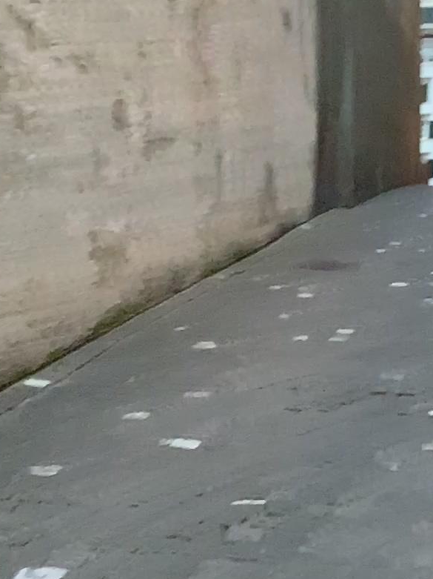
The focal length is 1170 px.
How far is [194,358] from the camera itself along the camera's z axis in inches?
196

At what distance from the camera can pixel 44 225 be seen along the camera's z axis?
4783mm

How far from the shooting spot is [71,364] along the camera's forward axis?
16.1ft

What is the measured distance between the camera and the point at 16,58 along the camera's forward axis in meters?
4.53

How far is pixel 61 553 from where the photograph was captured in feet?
9.80

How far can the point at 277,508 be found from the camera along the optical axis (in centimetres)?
329
